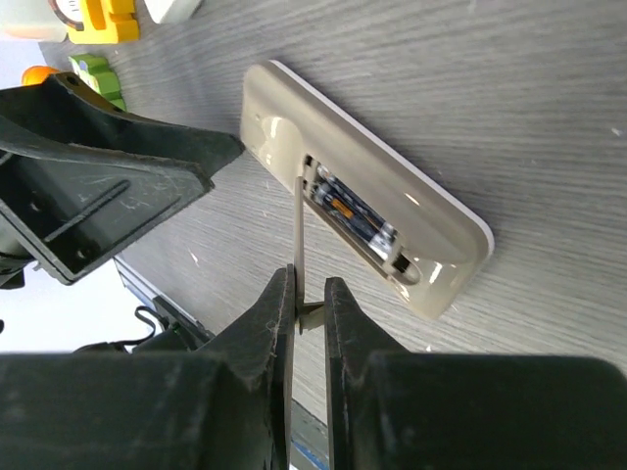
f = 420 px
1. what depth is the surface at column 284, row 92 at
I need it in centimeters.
About 18 cm from the camera.
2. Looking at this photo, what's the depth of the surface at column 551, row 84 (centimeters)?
Looks like 11 cm.
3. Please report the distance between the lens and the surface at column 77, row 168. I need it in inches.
It's about 8 in away.
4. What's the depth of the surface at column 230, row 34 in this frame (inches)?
Approximately 9 in.
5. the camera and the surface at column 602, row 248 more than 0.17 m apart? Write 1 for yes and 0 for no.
0
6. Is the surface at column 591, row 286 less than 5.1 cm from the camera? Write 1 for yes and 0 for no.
0
